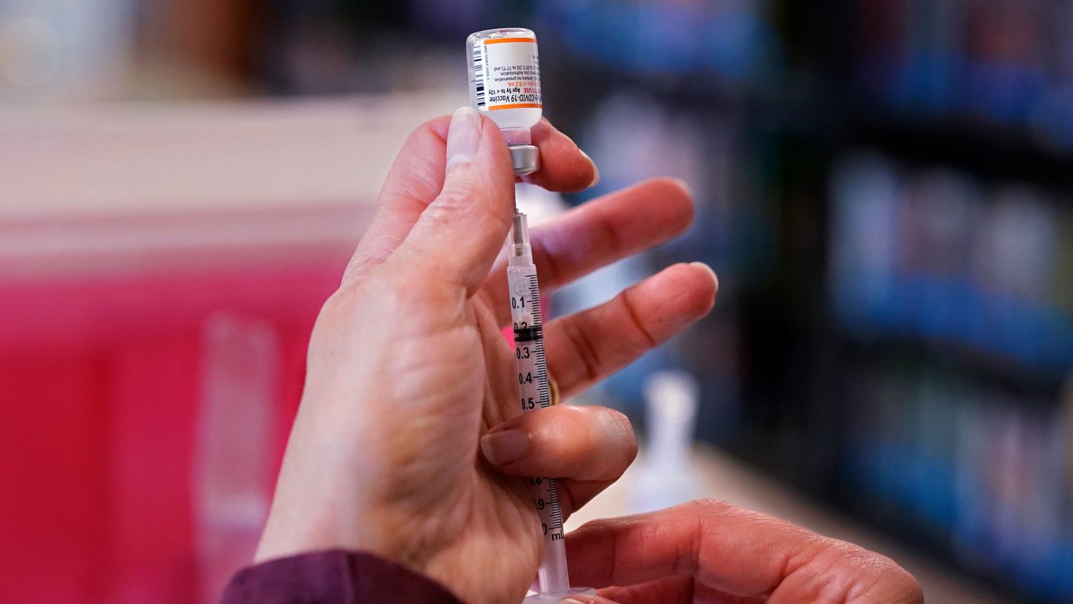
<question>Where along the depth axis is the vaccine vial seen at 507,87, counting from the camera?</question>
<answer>14.7 in</answer>
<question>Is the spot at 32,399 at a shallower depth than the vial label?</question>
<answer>No</answer>
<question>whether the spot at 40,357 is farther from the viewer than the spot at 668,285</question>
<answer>Yes</answer>
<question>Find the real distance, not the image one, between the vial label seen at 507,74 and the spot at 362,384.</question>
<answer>3.3 in</answer>
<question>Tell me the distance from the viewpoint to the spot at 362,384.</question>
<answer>13.9 in</answer>
